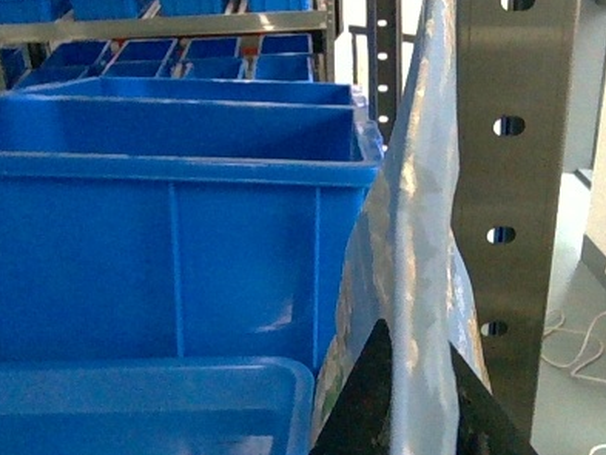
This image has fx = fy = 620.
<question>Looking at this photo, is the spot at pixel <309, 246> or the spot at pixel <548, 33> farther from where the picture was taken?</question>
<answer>the spot at pixel <309, 246></answer>
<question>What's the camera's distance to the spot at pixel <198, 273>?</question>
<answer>44.3 centimetres</answer>
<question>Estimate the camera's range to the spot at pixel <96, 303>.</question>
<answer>44.8 centimetres</answer>
